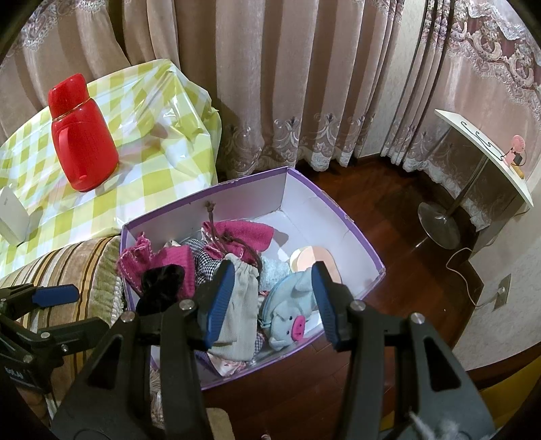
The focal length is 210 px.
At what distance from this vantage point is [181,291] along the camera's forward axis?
0.210 meters

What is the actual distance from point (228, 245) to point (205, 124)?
0.392 meters

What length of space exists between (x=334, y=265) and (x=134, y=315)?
1.036 ft

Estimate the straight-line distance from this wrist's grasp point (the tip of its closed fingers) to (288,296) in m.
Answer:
0.148

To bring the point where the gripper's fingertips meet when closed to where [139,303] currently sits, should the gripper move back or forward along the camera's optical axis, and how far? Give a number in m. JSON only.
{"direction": "forward", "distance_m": 0.055}

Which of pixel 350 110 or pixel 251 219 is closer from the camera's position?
pixel 251 219

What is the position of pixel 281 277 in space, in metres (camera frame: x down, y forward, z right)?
(0.100, 0.301, 0.012)

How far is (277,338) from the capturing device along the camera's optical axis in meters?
0.223

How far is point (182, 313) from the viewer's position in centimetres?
7.0

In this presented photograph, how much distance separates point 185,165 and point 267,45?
2.024 ft

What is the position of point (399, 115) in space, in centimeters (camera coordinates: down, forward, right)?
(-68.0, 118.2, 89.9)

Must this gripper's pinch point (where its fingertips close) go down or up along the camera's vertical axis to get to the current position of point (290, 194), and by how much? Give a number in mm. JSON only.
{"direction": "up", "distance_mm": 67}

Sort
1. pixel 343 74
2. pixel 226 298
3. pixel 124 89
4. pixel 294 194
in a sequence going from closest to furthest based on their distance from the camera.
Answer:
pixel 226 298 < pixel 294 194 < pixel 124 89 < pixel 343 74

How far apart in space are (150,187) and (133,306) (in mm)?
204

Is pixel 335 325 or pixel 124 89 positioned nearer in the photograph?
pixel 335 325

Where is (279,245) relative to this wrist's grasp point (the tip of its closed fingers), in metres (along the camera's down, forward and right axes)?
(0.028, 0.256, 0.010)

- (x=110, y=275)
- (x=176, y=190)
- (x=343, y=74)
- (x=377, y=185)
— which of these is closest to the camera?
(x=110, y=275)

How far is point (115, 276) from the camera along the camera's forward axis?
7.41 inches

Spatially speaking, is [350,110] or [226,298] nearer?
[226,298]

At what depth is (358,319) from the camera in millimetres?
68

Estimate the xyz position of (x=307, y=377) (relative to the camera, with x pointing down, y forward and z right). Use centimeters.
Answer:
(61.3, 57.9, 12.3)

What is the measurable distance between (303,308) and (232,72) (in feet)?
2.472

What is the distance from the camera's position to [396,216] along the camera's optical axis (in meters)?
1.140

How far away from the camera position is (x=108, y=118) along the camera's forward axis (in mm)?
445

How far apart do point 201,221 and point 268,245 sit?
0.121 m

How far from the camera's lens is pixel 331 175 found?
4.289 ft

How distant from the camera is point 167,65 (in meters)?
0.367
